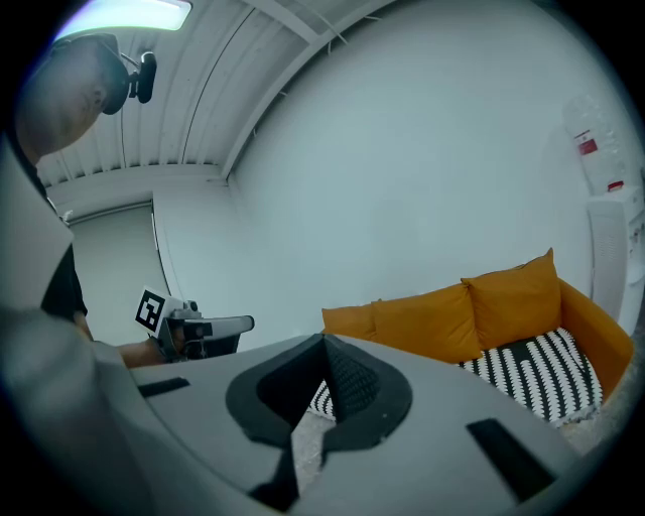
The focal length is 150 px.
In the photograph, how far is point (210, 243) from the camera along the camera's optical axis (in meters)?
1.50

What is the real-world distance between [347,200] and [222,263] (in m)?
1.50

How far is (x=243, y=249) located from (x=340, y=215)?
1354 millimetres

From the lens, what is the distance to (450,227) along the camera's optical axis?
0.67 meters

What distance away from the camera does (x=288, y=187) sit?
4.294 ft

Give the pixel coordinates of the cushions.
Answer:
(470, 309)

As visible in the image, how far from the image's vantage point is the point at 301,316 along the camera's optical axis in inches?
63.16

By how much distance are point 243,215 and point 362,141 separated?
163.9cm

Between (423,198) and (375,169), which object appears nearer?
(423,198)

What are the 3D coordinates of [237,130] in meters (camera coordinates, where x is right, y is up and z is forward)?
(-1.027, 1.509, 1.330)

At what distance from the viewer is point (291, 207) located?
4.376 feet

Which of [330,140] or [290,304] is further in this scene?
[290,304]

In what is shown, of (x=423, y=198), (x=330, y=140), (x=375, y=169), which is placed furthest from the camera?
(x=330, y=140)

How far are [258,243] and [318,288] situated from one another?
999 mm

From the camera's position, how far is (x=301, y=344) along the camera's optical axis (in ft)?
0.29

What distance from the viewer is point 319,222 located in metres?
1.19

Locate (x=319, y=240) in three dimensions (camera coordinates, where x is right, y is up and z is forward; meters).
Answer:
(-0.036, 0.146, 1.226)

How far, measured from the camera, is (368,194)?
35.92 inches
